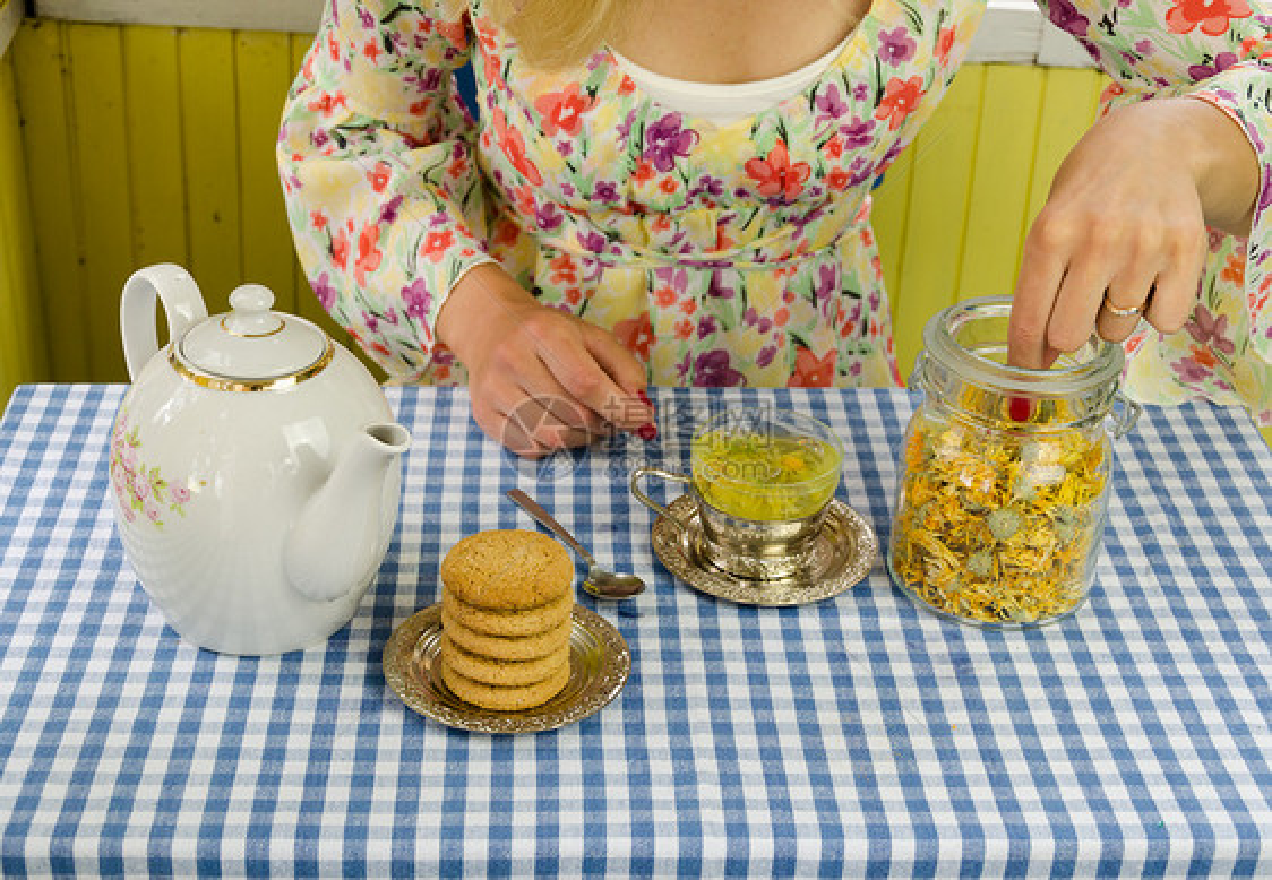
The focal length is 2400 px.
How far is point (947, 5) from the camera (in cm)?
169.5
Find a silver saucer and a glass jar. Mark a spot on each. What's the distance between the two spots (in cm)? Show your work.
Silver saucer: at (458, 713), depth ≈ 132.1 cm
Glass jar: at (1003, 473), depth ≈ 138.5 cm
Gap in the image plane ≈ 33.7 cm
Depth gap = 138.5 - 132.1 = 6.4 cm
Total distance = √(gap in the image plane² + depth gap²) = √(33.7² + 6.4²) = 34.3 cm
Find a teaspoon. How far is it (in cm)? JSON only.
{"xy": [596, 573], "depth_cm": 144.9}
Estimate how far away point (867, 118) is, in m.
1.70
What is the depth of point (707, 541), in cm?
146.9
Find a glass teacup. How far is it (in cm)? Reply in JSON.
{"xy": [754, 489], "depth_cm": 143.7}
